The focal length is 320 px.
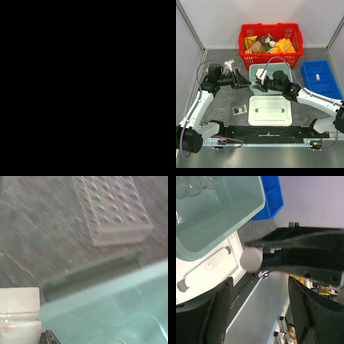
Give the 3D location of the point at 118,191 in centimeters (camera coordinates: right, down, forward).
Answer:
(4.5, -9.6, 48.9)

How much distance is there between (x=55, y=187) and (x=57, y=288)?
26.7 cm

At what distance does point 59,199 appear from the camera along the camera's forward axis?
48.7 centimetres

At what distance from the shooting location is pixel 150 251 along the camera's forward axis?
488 millimetres

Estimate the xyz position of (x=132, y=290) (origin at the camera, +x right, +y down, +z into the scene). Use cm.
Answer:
(3.9, 2.6, 28.0)

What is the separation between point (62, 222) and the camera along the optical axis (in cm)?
46.8

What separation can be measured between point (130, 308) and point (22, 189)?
0.25 metres

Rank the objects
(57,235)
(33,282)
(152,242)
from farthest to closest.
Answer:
(152,242) > (57,235) > (33,282)

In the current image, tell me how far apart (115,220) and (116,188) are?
60mm

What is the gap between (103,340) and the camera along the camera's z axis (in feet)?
1.21

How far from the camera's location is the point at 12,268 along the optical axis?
16.05 inches

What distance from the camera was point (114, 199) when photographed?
1.573 feet

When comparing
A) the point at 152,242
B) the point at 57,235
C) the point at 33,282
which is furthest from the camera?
the point at 152,242

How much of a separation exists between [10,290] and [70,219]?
0.35m

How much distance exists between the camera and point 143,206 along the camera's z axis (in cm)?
52.8

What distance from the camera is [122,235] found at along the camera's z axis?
18.13 inches

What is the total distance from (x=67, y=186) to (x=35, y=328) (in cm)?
39.8

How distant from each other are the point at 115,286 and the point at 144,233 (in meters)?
0.22

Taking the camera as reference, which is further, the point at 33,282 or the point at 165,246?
the point at 165,246

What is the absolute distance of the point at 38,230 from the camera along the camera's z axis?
449 millimetres

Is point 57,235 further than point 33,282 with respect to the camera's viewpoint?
Yes

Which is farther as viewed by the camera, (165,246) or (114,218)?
(165,246)

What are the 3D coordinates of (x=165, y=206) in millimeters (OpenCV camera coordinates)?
(122, -79, 540)
